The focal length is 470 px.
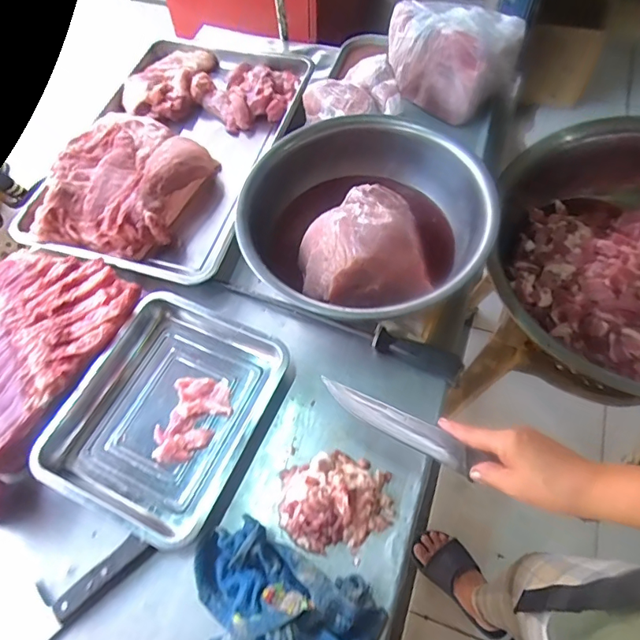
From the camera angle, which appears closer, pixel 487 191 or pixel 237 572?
pixel 237 572

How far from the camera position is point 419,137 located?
75.9 cm

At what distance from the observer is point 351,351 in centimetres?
71.8

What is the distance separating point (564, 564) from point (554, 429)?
766 mm

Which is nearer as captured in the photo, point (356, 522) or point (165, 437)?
point (356, 522)

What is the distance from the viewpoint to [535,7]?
1.551 m

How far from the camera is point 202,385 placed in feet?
2.272

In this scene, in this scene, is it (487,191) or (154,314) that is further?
(154,314)

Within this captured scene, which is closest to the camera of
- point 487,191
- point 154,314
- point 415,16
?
point 487,191

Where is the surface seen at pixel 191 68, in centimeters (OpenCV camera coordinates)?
(-28.1, -54.7, 103.3)

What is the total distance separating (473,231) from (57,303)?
25.25 inches

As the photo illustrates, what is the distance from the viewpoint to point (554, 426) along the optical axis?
127.1 cm

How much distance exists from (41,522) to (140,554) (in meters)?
0.170

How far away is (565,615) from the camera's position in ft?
1.535

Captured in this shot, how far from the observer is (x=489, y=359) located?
105.1 cm

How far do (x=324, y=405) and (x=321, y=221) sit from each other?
0.269 m

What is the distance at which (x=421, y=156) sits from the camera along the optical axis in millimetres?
754

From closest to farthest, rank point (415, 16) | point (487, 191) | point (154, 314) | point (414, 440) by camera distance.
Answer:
point (414, 440), point (487, 191), point (154, 314), point (415, 16)

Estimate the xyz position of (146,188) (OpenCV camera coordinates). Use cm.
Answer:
(-29.4, -22.3, 80.6)

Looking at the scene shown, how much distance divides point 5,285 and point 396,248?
0.611 meters

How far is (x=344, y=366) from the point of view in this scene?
71.1 cm

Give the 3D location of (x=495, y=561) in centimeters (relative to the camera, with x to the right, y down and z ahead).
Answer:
(42.2, 58.2, 114.1)

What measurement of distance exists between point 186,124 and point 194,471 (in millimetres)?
719
